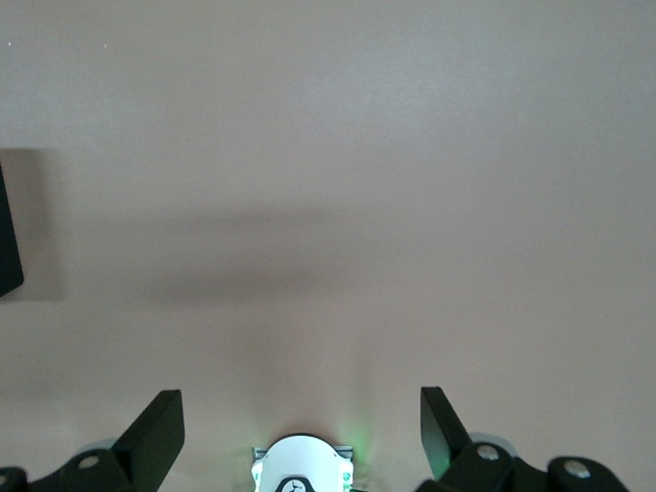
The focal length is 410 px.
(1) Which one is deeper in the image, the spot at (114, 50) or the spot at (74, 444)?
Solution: The spot at (74, 444) is further.
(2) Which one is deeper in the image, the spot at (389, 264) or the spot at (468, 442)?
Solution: The spot at (389, 264) is further.
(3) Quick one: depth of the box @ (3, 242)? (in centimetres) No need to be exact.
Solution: 62 centimetres.
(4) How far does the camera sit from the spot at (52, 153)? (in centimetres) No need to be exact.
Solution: 62 centimetres from the camera.
